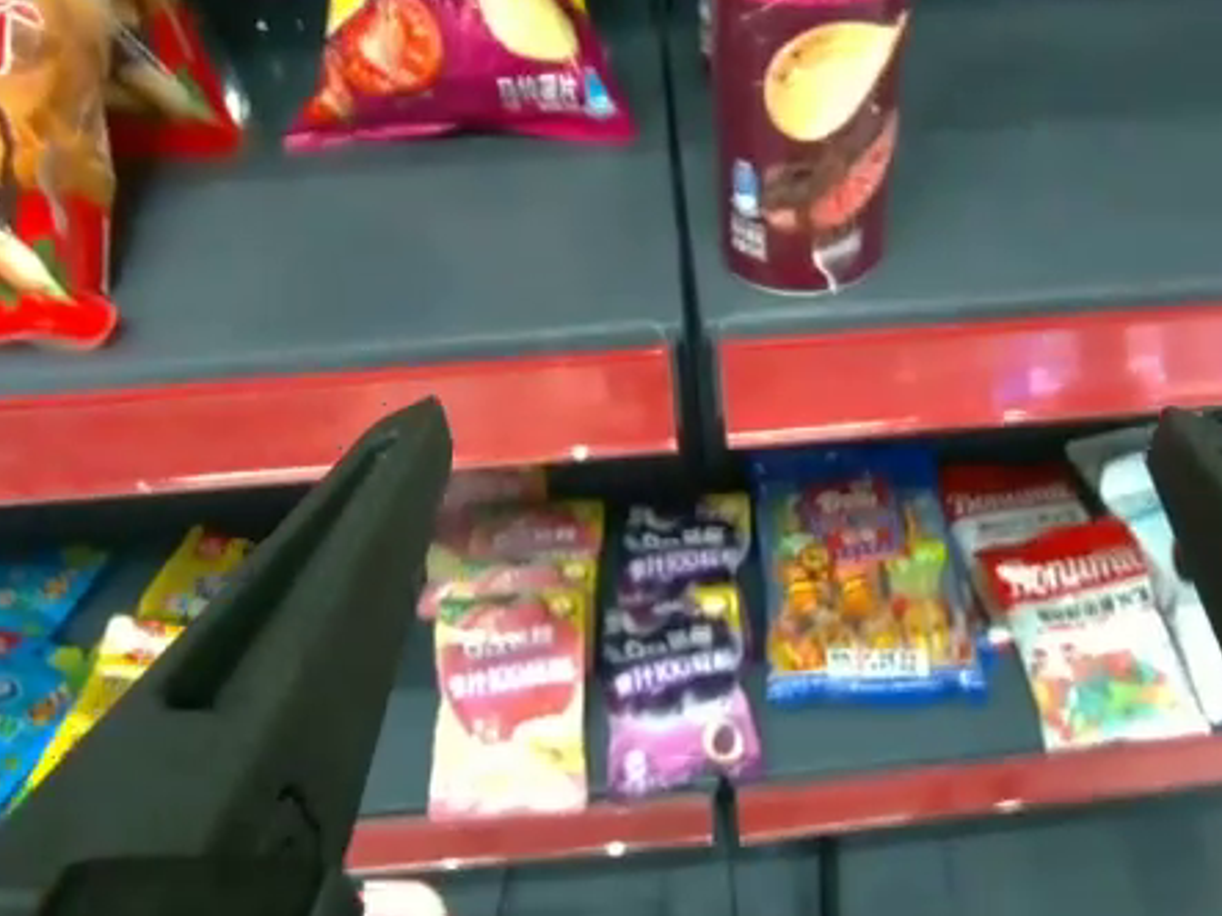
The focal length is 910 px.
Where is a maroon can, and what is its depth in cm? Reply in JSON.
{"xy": [809, 17], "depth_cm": 27.7}
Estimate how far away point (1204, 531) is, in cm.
11.5
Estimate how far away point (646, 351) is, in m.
0.33
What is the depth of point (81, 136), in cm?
37.5
